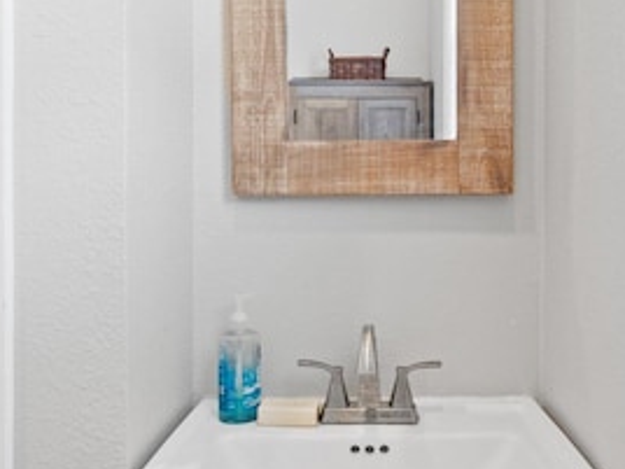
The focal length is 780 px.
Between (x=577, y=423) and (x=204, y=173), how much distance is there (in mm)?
752

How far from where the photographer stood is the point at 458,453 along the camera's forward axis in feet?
4.09

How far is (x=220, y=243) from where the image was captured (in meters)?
1.42

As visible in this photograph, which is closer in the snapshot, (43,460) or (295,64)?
(43,460)

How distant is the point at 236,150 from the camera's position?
138cm

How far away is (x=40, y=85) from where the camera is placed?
3.53 ft

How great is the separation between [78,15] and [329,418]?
730mm

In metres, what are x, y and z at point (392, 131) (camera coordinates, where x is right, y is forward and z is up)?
(0.14, 1.37, 0.18)

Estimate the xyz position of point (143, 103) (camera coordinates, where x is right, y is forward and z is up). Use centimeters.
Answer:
(-24, 113, 19)

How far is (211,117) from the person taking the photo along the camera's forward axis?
1.41m

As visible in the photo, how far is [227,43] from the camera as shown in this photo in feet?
4.57

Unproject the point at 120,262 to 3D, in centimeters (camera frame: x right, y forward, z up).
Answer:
(-25, 108, -4)

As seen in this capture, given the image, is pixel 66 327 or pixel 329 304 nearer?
pixel 66 327

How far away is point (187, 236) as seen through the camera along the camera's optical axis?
1.39 metres

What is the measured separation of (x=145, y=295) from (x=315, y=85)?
1.60 feet

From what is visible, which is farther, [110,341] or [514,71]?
[514,71]

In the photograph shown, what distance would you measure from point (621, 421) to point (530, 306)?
470 mm

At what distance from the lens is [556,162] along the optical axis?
4.14ft

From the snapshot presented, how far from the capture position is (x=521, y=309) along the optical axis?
139 centimetres

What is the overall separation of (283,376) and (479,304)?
1.23ft

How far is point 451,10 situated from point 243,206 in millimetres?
506
